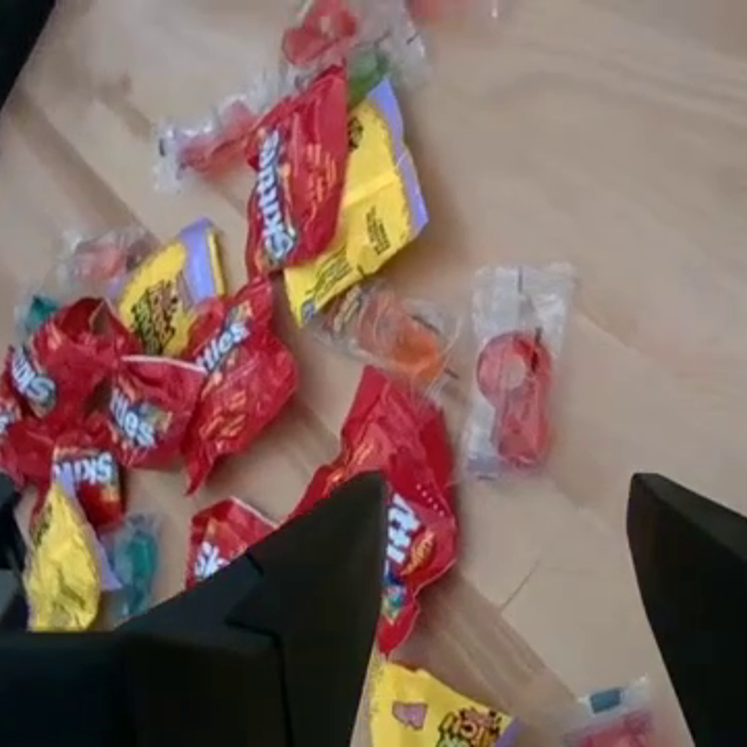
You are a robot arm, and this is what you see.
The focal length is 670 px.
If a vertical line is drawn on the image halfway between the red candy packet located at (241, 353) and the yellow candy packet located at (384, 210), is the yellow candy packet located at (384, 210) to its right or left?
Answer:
right
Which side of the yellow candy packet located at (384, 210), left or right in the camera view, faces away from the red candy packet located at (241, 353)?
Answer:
right
